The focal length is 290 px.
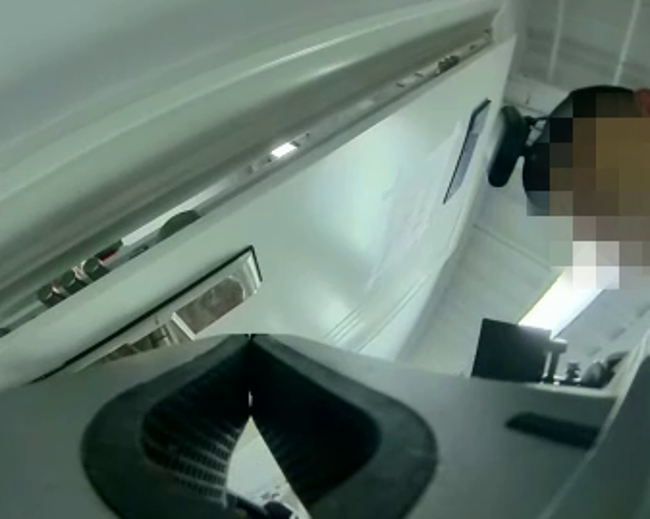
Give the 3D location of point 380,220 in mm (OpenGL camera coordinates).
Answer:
(101, 67, -532)

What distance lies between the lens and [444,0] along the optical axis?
38.0cm

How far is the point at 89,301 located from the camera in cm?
20.3

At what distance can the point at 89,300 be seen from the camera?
0.20m

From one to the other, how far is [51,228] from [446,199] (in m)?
0.83

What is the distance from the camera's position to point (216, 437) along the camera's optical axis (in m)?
0.10

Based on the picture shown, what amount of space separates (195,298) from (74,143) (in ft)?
0.63

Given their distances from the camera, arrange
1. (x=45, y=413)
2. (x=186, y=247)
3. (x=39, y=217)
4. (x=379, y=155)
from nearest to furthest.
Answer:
1. (x=45, y=413)
2. (x=39, y=217)
3. (x=186, y=247)
4. (x=379, y=155)

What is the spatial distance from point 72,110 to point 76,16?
0.07m

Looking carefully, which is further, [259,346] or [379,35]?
[379,35]

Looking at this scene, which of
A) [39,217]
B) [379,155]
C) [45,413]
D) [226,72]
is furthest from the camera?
[379,155]

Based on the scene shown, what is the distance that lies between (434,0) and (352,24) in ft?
0.75

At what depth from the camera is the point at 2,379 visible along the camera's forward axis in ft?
0.56

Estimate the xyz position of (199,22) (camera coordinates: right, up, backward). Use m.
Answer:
(-0.088, 0.183, -0.162)

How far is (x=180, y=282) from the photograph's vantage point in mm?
265

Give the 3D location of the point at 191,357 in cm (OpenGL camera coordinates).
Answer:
(-4.1, -3.3, -8.8)

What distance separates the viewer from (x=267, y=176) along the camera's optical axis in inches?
10.96

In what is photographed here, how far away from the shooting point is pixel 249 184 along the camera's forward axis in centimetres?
26.8

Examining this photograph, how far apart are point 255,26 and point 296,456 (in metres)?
0.29

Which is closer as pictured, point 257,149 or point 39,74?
point 39,74

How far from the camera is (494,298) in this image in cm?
159.4

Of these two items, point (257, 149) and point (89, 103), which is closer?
point (89, 103)

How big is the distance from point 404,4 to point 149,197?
1.361 ft
